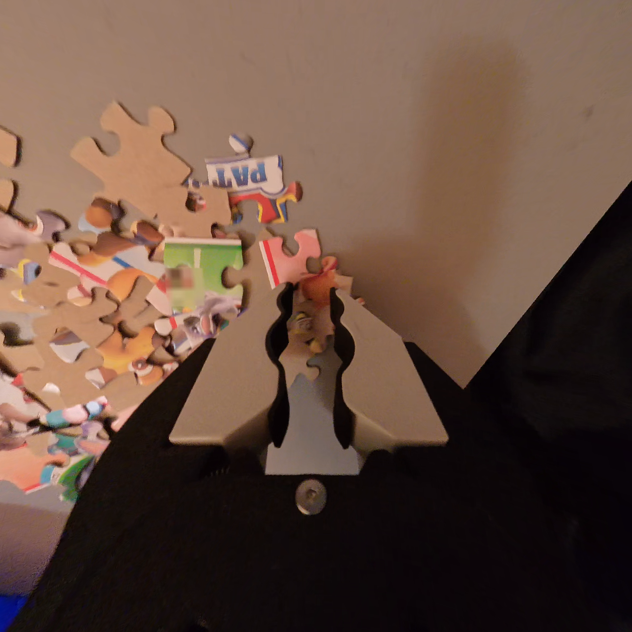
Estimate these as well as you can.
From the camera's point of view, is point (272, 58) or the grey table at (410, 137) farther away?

I think the grey table at (410, 137).

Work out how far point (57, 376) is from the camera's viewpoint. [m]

I'd estimate 0.140 metres.

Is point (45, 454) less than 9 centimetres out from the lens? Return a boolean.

False

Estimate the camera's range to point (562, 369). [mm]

About 229 millimetres.

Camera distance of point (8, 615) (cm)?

16.9 centimetres from the camera.

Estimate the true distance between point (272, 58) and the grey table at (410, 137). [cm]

That's roughly 8.0 centimetres.

